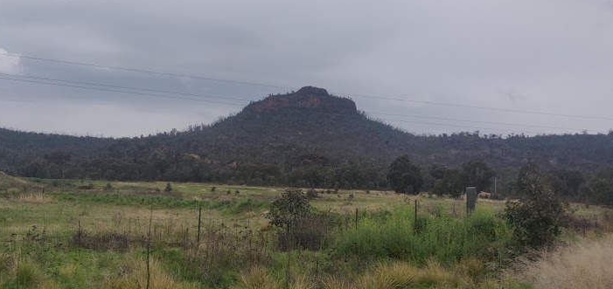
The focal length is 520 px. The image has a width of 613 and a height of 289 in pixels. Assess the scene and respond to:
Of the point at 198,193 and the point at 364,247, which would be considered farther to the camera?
the point at 198,193

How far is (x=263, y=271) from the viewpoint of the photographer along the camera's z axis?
25.5 ft

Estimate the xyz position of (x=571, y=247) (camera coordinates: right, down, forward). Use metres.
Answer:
(4.66, 1.82, 9.30)

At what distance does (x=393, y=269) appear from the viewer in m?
8.46

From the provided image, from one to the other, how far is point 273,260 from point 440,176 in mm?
55939

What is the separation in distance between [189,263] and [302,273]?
82.3 inches

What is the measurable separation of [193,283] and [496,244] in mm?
6509

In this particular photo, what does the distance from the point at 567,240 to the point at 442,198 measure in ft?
93.7

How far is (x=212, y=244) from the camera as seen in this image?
10059mm

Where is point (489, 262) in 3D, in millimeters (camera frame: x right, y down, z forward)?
(3501, 2271, 10068)

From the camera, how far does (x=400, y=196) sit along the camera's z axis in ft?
145

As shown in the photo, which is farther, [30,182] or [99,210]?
[30,182]

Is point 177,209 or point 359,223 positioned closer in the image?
point 359,223

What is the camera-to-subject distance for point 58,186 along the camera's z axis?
53900mm

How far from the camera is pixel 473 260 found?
964 cm

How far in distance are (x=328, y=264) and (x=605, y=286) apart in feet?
14.6

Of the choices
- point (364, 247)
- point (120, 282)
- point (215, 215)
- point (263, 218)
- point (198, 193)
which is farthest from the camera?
point (198, 193)

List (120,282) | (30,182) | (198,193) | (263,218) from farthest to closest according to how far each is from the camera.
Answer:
1. (30,182)
2. (198,193)
3. (263,218)
4. (120,282)

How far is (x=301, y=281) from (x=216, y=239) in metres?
4.09

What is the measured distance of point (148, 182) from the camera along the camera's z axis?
72.7m

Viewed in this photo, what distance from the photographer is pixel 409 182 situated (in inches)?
2302

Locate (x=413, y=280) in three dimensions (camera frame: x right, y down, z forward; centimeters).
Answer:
(172, 221, 844)

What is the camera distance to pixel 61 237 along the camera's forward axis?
1221cm
